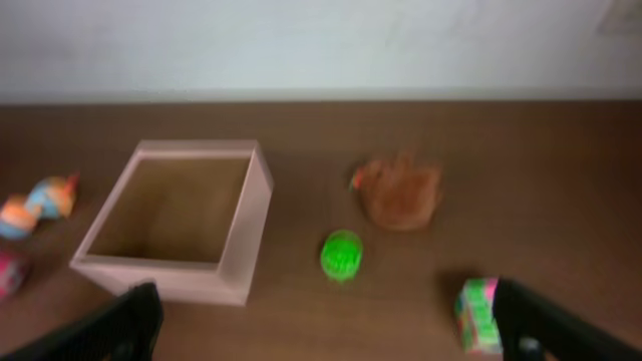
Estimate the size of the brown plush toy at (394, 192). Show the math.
Actual span ≈ 11.0 cm
Endpoints: (359, 192), (439, 192)
Span in the image = 439 - 359 = 80 px
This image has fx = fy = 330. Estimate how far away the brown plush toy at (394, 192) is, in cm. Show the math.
Distance = focal length · actual span / span in the image = 330 · 11.0 / 80 = 45.4 cm
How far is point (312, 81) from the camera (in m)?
0.67
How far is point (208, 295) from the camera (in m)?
0.41
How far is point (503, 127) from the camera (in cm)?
57.1
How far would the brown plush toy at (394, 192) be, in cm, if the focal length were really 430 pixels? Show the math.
Distance = focal length · actual span / span in the image = 430 · 11.0 / 80 = 59.1 cm
